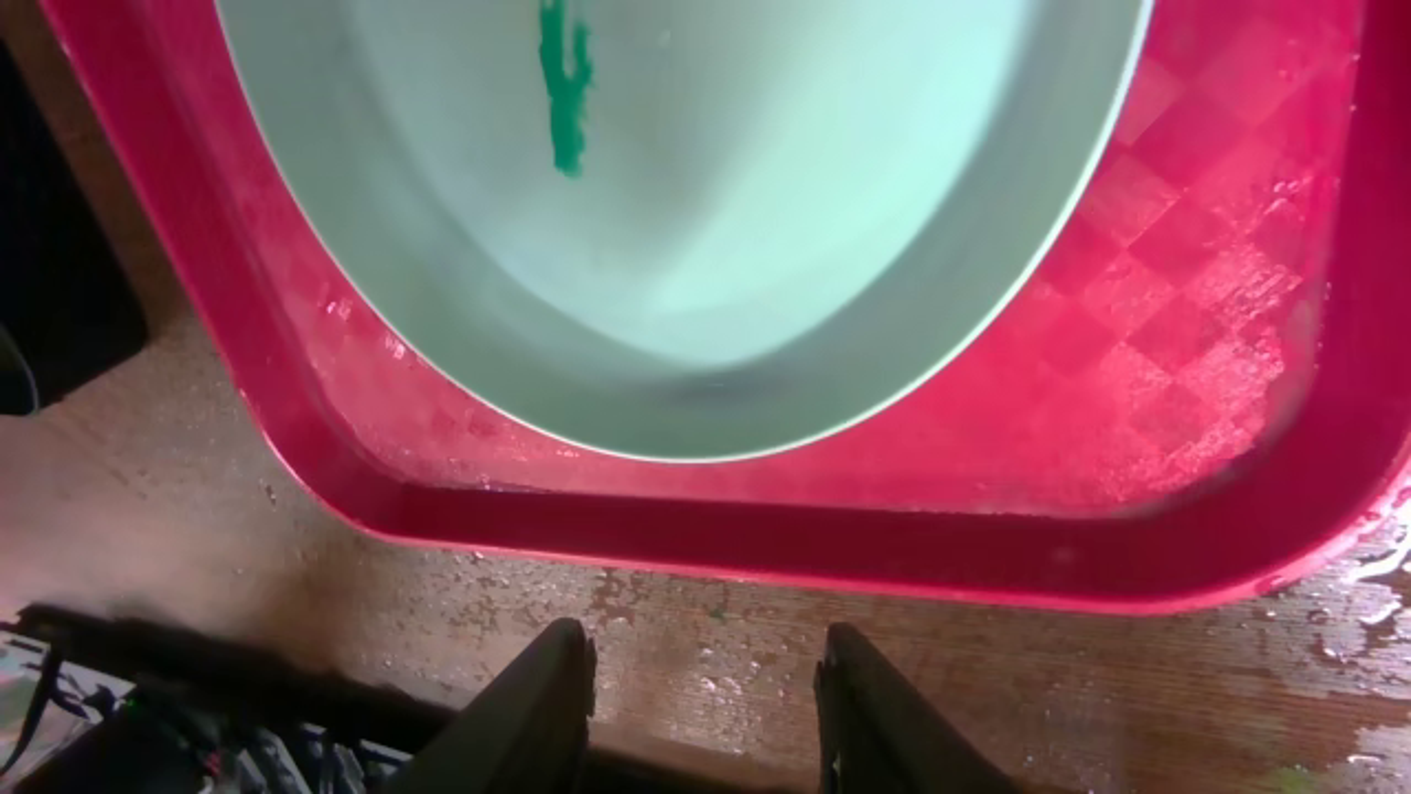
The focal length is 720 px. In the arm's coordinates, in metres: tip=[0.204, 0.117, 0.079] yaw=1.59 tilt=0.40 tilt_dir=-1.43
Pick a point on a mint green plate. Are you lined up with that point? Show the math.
Mint green plate: pixel (688, 210)
Spot straight below the gripper: (823, 429)
Offset right in the image ≈ -0.038 m
Offset up in the image ≈ 0.038 m
Image right, in the arm's axes = (cos(yaw), sin(yaw)) = (cos(1.59), sin(1.59)) = (-0.019, 1.000)
Image up, in the arm's axes = (-sin(yaw), cos(yaw)) = (-1.000, -0.019)
Move = offset right × image right + offset up × image up = -0.038 × (-0.019, 1.000) + 0.038 × (-1.000, -0.019) = (-0.037, -0.039) m
Goal = tip + move = (0.204, 0.117) + (-0.037, -0.039) = (0.167, 0.078) m
Length of the move = √((-0.037)² + (-0.039)²) = 0.054 m
Lined up (within 0.02 m)? 0.054 ≥ 0.02, so no
